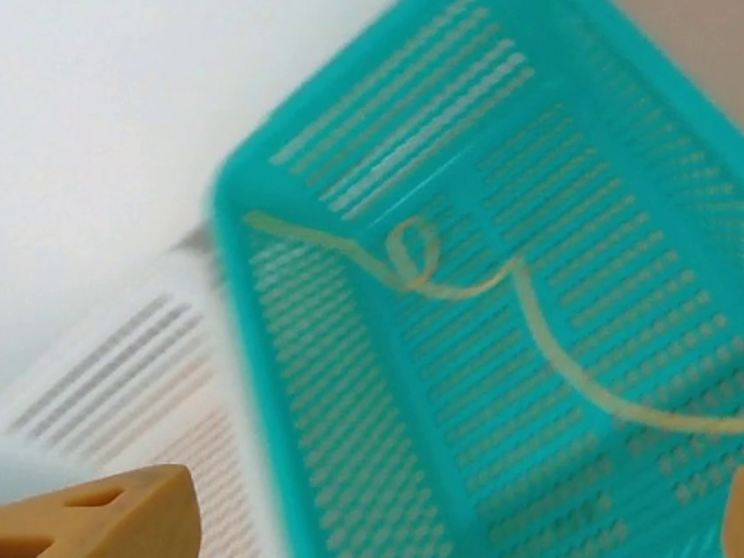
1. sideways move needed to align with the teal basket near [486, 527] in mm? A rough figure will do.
13 millimetres right
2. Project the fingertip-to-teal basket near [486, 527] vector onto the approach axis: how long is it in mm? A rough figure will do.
200 millimetres
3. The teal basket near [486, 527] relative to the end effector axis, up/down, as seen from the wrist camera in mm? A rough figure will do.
232 millimetres down
